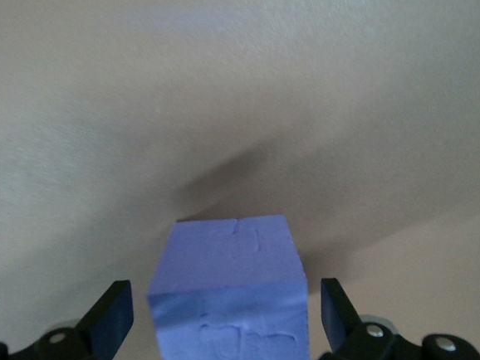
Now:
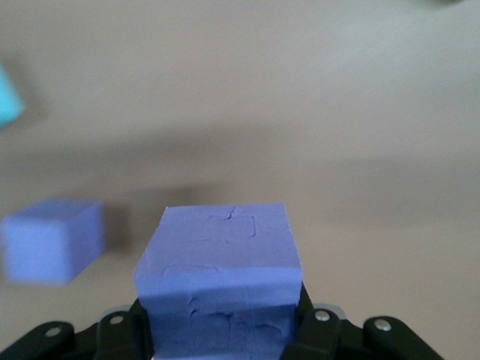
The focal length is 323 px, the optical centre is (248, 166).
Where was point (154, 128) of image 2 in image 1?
[87, 282]
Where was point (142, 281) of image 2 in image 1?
moved
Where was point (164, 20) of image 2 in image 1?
[21, 115]
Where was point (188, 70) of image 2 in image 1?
[97, 180]
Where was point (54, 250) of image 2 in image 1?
out of view
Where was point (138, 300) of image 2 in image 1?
on the gripper
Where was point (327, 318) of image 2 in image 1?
on the gripper
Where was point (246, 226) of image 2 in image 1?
moved
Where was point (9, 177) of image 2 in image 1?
out of view
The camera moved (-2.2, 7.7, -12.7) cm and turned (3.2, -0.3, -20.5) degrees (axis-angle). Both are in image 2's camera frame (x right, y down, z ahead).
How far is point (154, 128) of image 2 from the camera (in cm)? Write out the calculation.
In image 1: (87, 282)
Lens distortion: small
Without the rotation = (87, 282) rotated by (-3.2, 0.3, 20.5) degrees = (52, 237)
Parallax in y = 237 − 128 = 109 px
Pixels from centre = 237 − 166 = 71 px
Depth = (focal length × move down − pixels from centre × move ahead) / parallax = (323 × 7.7 − 71 × (-12.7)) / 109 = (2487.1 − (-901.7)) / 109 = 3388.8 / 109 = 31.1 cm
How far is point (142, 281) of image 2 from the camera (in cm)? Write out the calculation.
In image 1: it moved, so can't triangulate
Depth ≈ 11.7 cm
